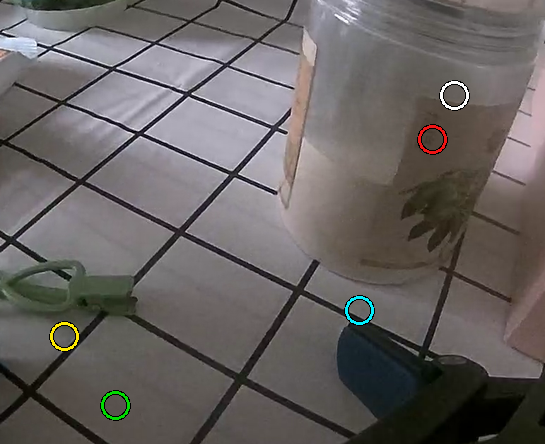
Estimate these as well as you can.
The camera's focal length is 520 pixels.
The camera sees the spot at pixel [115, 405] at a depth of 134 mm.
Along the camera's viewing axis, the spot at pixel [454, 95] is 133 mm out.
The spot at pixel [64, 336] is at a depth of 146 mm.
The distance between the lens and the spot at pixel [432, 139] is 142 mm.
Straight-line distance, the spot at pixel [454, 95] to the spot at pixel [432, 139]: 14 mm.
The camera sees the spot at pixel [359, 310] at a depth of 167 mm.
